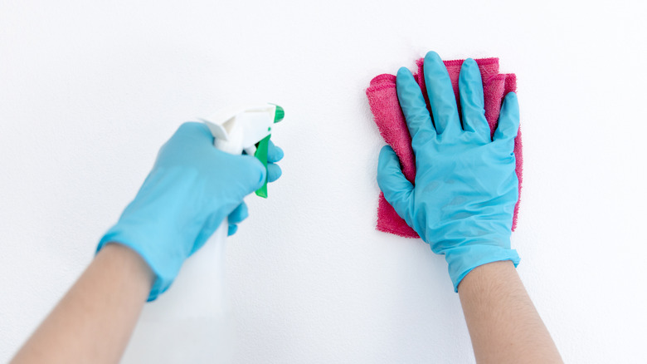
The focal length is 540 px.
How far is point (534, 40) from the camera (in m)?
0.503
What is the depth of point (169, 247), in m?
0.351
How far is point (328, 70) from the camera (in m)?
0.501
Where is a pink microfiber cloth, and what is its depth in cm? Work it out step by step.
Position in the image: (404, 140)
Opposite edges: (377, 208), (497, 60)
Size in the image = √((497 − 377)² + (208 − 60)²) = 191 px
Real size ≈ 17.0 cm
Distance from the camera = focal length × real size / size in the image = 540 × 17.0 / 191 = 48.1 cm
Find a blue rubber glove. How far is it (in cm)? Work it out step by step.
Position in the image: (455, 169)
Opposite edges: (435, 53), (457, 291)
Size in the image = √((457 − 435)² + (291 − 53)²) = 239 px
Real size ≈ 20.7 cm
Distance from the camera = focal length × real size / size in the image = 540 × 20.7 / 239 = 46.8 cm
